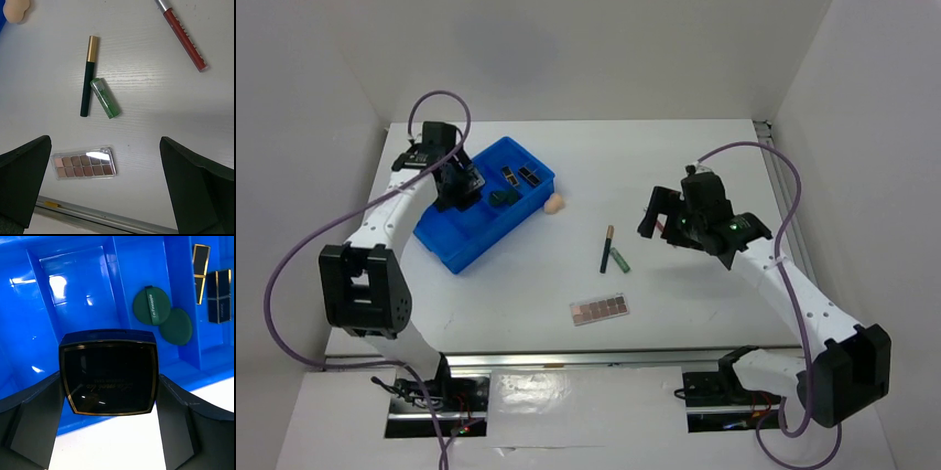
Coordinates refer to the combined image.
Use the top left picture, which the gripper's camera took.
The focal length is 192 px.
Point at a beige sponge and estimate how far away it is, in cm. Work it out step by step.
Pixel: (16, 10)
Opposite edges: (3, 11), (25, 11)
Size in pixels = 25 − 3 = 22 px
Actual size ≈ 3.6 cm
Distance = focal length × actual size / size in pixels = 192 × 3.6 / 22 = 31.4 cm
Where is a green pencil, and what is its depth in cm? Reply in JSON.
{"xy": [104, 97], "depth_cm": 30.0}
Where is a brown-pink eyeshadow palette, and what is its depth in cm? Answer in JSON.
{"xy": [83, 163], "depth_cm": 35.1}
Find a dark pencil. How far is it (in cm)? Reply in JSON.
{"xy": [88, 75], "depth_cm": 30.9}
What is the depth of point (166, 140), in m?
0.133
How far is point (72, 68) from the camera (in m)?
0.330
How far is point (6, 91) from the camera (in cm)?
40.2
